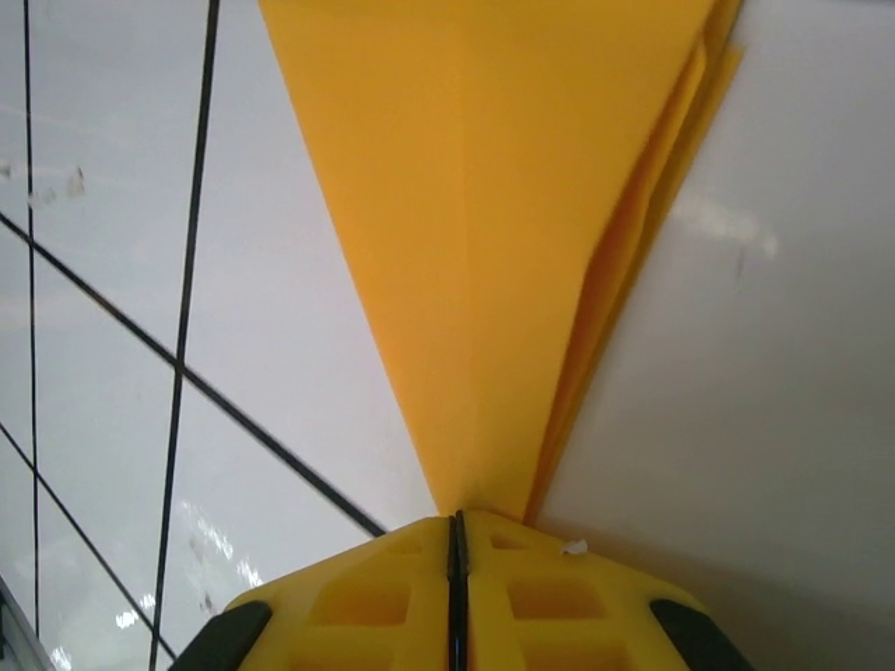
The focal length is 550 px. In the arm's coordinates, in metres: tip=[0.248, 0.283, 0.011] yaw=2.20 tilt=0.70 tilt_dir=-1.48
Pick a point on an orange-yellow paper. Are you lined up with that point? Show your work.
Orange-yellow paper: at (485, 136)
Going straight down, the gripper lands at: (469, 537)
Error right in the picture ≈ 0.007 m
Error up in the picture ≈ 0.066 m
Picture right, in the arm's axes = (cos(yaw), sin(yaw)) = (cos(2.20), sin(2.20)) = (-0.589, 0.808)
Picture up, in the arm's axes = (-sin(yaw), cos(yaw)) = (-0.808, -0.589)
Move = error right × picture right + error up × picture up = 0.007 × (-0.589, 0.808) + 0.066 × (-0.808, -0.589) = (-0.057, -0.033) m
New position = tip + move = (0.248, 0.283) + (-0.057, -0.033) = (0.191, 0.250) m
Distance to move = √((-0.057)² + (-0.033)²) = 0.066 m
Lined up (within 0.02 m)? 0.066 ≥ 0.02, so no
